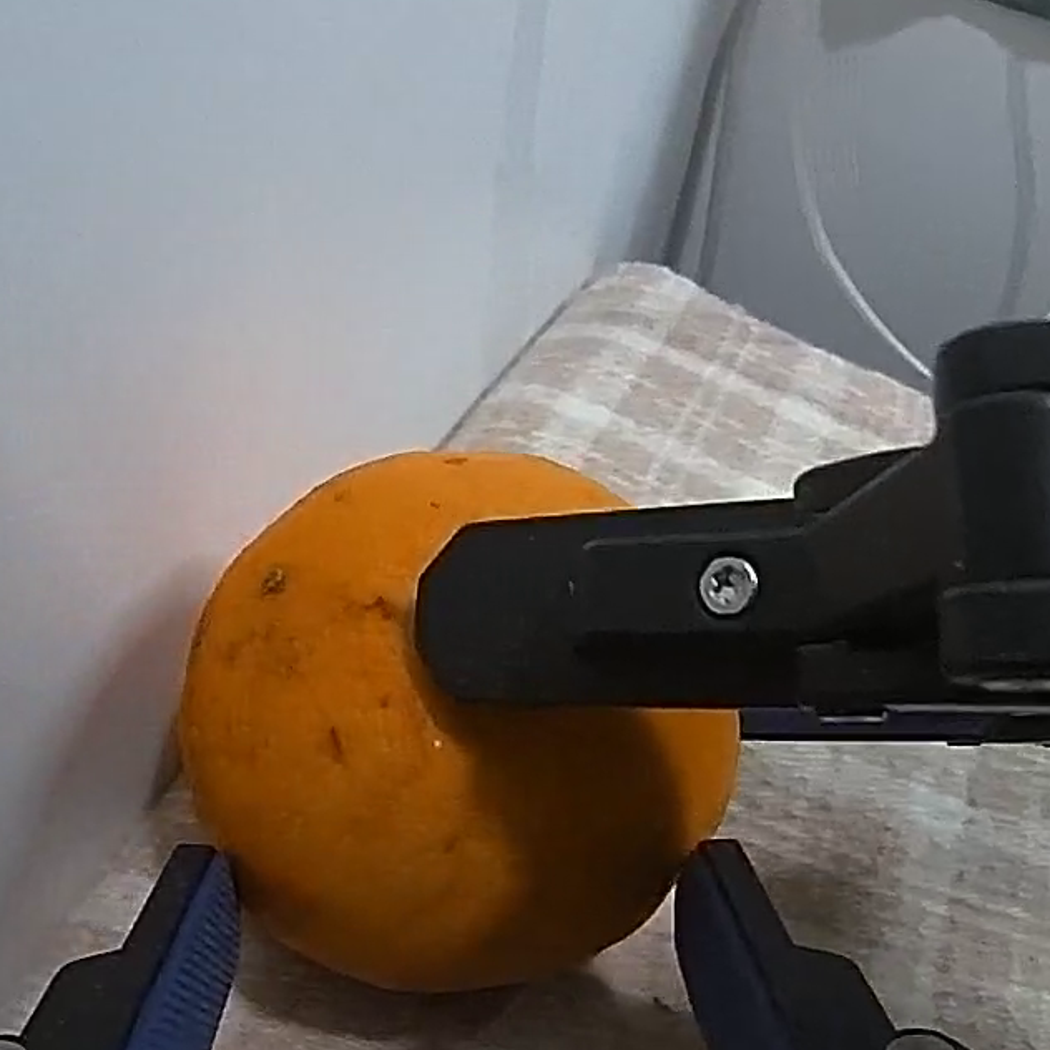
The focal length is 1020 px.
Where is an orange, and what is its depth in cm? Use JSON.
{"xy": [414, 761], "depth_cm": 10.7}
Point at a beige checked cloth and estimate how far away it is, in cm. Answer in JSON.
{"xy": [979, 878], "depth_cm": 16.2}
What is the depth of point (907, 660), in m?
0.076
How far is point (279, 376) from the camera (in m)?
0.141
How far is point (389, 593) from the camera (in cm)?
11.4
